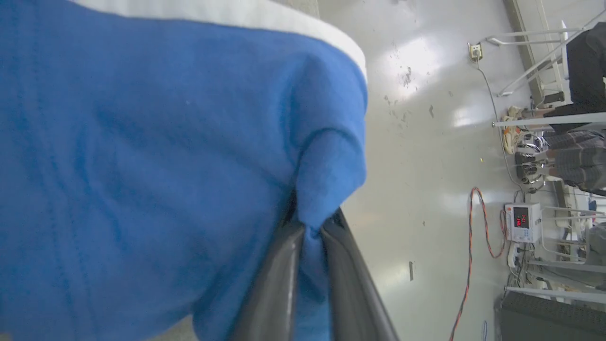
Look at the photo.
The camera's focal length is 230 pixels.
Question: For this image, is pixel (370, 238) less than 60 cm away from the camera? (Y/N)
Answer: N.

